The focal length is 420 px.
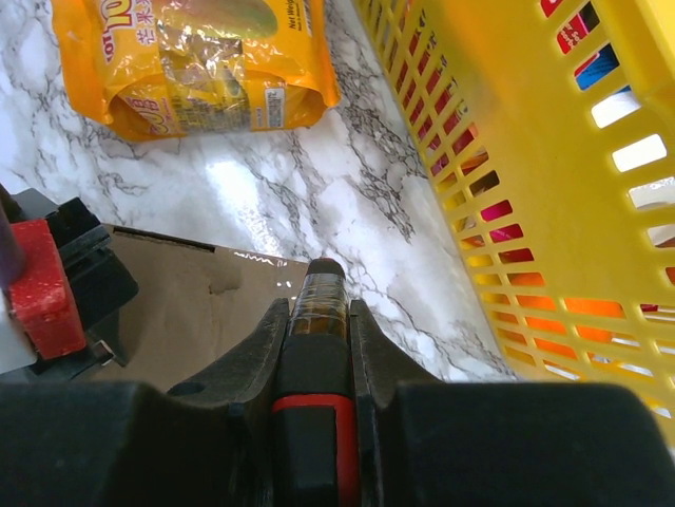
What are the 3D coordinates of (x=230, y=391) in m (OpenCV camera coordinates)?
(-0.021, 0.026, 0.078)

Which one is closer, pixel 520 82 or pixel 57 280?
pixel 57 280

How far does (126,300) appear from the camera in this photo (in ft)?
0.446

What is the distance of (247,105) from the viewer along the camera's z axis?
11.07 inches

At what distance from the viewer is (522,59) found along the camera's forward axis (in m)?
0.178

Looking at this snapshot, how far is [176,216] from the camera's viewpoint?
309 mm

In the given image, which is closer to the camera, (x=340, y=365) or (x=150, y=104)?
(x=340, y=365)

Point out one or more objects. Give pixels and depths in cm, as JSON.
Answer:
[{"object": "yellow-orange snack bag", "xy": [199, 62], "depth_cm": 26.1}]

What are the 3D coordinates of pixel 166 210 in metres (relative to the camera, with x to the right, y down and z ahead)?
(-0.130, -0.034, 0.309)

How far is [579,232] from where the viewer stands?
0.610 ft

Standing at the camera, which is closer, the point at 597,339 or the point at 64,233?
the point at 64,233

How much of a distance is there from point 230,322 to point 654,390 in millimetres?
214

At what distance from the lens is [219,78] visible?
265mm

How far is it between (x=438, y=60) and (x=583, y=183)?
123 millimetres

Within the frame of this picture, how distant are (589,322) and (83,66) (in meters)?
0.336

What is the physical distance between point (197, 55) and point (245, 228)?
0.121 metres

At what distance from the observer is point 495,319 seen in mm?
312

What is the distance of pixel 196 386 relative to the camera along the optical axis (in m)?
0.079
